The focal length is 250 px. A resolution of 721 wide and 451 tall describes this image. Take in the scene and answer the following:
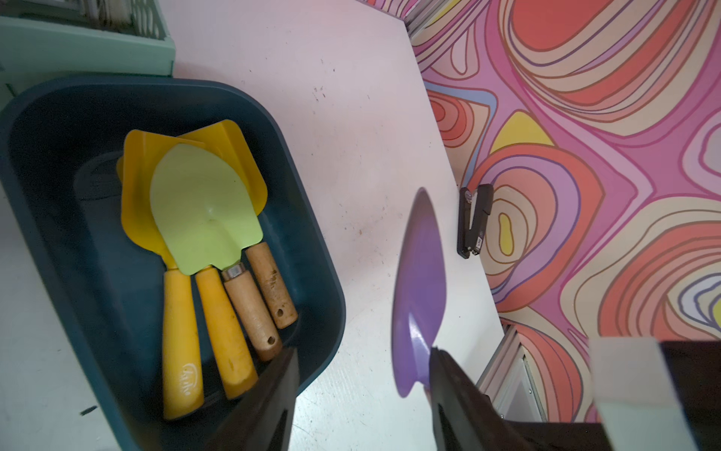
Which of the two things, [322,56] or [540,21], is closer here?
[322,56]

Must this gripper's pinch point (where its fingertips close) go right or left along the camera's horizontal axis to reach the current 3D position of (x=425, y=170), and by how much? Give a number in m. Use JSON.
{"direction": "right", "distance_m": 0.126}

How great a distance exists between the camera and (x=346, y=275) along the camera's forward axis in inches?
12.89

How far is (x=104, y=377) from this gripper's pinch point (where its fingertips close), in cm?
14.8

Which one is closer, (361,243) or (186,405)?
(186,405)

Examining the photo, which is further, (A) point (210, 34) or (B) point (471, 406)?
(A) point (210, 34)

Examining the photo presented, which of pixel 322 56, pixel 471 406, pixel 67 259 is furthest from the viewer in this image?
pixel 322 56

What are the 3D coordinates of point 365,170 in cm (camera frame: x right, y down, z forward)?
(0.7, -7.4, 39.3)

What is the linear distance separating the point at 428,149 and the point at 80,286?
513mm

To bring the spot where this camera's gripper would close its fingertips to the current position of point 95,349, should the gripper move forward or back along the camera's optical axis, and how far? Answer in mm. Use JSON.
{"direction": "forward", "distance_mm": 46}

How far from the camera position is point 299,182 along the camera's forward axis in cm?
23.6

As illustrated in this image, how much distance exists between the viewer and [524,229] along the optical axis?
21.59 inches

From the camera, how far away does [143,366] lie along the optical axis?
19.1 centimetres

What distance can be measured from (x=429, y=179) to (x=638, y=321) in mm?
440

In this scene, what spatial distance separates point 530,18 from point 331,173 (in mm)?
471

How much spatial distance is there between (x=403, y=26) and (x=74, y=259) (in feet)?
2.137

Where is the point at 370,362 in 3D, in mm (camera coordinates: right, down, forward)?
(11, 169, 324)

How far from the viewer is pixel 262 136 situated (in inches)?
9.58

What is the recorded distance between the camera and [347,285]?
32.7 centimetres

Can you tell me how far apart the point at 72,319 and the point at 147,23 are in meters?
0.202

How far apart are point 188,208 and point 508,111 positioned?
582 millimetres

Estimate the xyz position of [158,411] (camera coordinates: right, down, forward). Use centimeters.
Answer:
(-15.2, 13.3, 18.8)

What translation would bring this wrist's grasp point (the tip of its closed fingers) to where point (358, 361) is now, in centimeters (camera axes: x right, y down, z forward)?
(-0.3, 11.3, 21.8)

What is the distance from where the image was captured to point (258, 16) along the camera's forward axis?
0.325 metres

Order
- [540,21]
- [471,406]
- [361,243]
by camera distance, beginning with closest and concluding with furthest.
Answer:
[471,406], [361,243], [540,21]

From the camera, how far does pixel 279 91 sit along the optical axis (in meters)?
0.322

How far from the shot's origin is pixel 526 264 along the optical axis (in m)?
0.559
